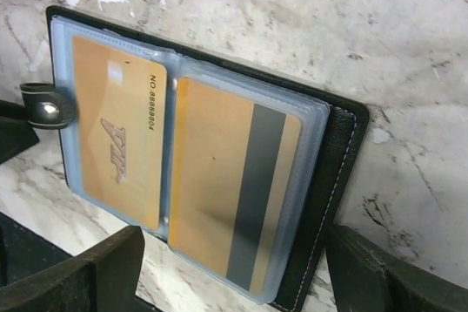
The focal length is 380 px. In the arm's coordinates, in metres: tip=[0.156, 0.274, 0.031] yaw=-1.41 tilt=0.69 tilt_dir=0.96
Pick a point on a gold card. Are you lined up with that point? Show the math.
Gold card: pixel (118, 79)
Spot straight below the gripper: (249, 222)
Gap right in the picture ≈ -0.065 m
Gap up in the picture ≈ 0.053 m
Picture right, in the arm's axes = (cos(yaw), sin(yaw)) = (cos(-1.41), sin(-1.41)) = (0.160, -0.987)
Picture up, in the arm's axes = (-sin(yaw), cos(yaw)) = (0.987, 0.160)
Move = gap right · picture right + gap up · picture up = -0.065 · (0.160, -0.987) + 0.053 · (0.987, 0.160) = (0.042, 0.073) m
Goal = tip + move = (0.156, 0.274) + (0.042, 0.073) = (0.198, 0.347) m
Length of the move = √(0.042² + 0.073²) = 0.084 m
Lined up (within 0.02 m)? 0.084 ≥ 0.02, so no
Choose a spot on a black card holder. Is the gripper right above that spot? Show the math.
Black card holder: pixel (346, 119)
Spot straight below the gripper: (249, 222)
Gap right in the picture ≈ 0.034 m
Gap up in the picture ≈ 0.046 m
Picture right, in the arm's axes = (cos(yaw), sin(yaw)) = (cos(-1.41), sin(-1.41)) = (0.160, -0.987)
Picture up, in the arm's axes = (-sin(yaw), cos(yaw)) = (0.987, 0.160)
Move = gap right · picture right + gap up · picture up = 0.034 · (0.160, -0.987) + 0.046 · (0.987, 0.160) = (0.051, -0.026) m
Goal = tip + move = (0.156, 0.274) + (0.051, -0.026) = (0.207, 0.248) m
Length of the move = √(0.051² + (-0.026)²) = 0.057 m
Lined up (within 0.02 m)? 0.057 ≥ 0.02, so no
